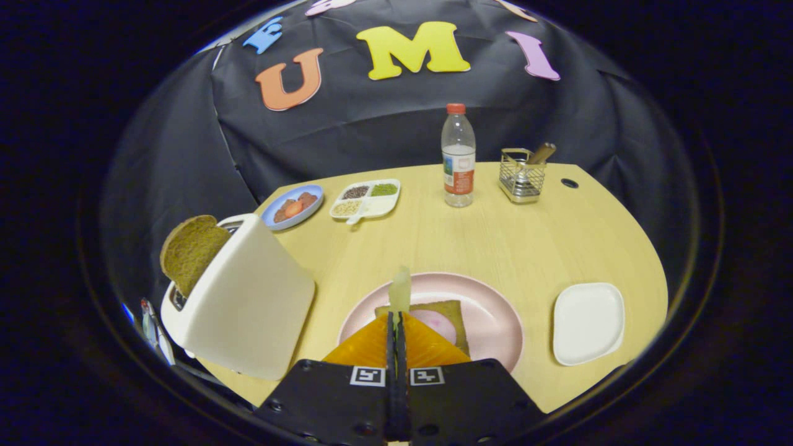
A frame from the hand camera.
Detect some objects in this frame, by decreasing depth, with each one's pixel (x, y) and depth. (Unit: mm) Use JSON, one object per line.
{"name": "white divided plate", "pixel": [370, 207], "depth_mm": 443}
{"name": "metal wire basket", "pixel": [522, 182], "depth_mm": 359}
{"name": "clear plastic bottle", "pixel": [458, 139], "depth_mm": 309}
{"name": "brown bread slice", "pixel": [451, 310], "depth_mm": 203}
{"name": "pink oval plate", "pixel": [494, 329], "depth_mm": 184}

